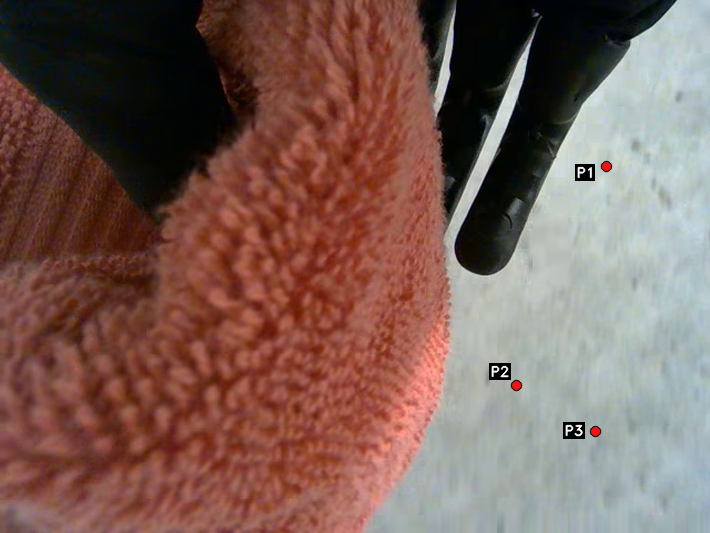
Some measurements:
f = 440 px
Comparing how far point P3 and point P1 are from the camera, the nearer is point P3.
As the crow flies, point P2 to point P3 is 3.4 in.
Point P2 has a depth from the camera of 17.4 in.
